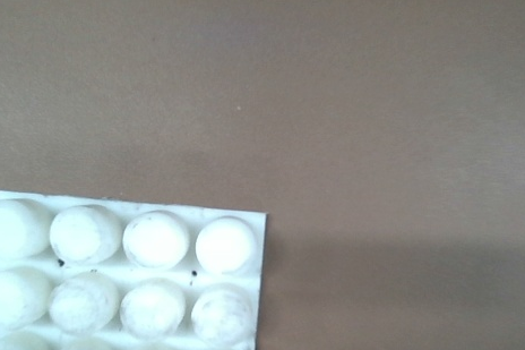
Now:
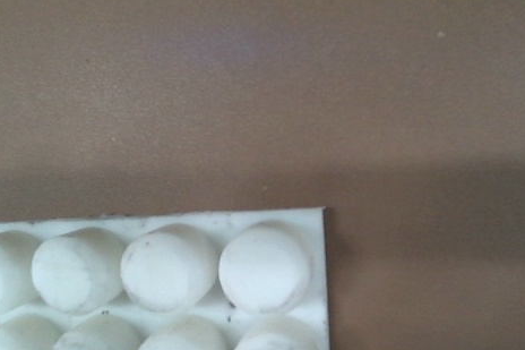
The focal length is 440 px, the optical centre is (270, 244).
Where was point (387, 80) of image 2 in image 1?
[207, 132]
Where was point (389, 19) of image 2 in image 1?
[209, 94]
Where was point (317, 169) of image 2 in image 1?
[159, 184]
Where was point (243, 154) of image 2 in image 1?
[109, 169]
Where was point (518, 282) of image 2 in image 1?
[285, 269]
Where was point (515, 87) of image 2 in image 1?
[283, 146]
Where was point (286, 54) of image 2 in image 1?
[143, 107]
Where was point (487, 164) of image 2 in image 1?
[266, 191]
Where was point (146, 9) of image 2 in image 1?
[48, 63]
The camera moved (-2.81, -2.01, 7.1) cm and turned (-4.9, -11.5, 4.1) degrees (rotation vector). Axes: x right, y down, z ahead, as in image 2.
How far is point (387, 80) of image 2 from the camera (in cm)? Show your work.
Match in image 1: (207, 132)
Lens distortion: small
With the camera's turn undone = (207, 132) rotated by (4.9, 11.5, -4.1) degrees = (286, 94)
Disparity in x = 286 - 387 = -101 px
Pixels from centre = 286 - 270 = 16 px
Depth = (focal length * move right - pixels from centre * move ahead) / disparity = (440 * (-2.81) - 16 * 7.1) / (-101) = (-1236.4 - 113.6) / (-101) = -1350 / (-101) = 13.4 cm
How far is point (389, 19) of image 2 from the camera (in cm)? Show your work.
Match in image 1: (209, 94)
Lens distortion: small
With the camera's turn undone = (209, 94) rotated by (4.9, 11.5, -4.1) degrees = (285, 54)
Disparity in x = 285 - 389 = -104 px
Pixels from centre = 285 - 270 = 15 px
Depth = (focal length * move right - pixels from centre * move ahead) / disparity = (440 * (-2.81) - 15 * 7.1) / (-104) = (-1236.4 - 106.5) / (-104) = -1342.9 / (-104) = 12.9 cm
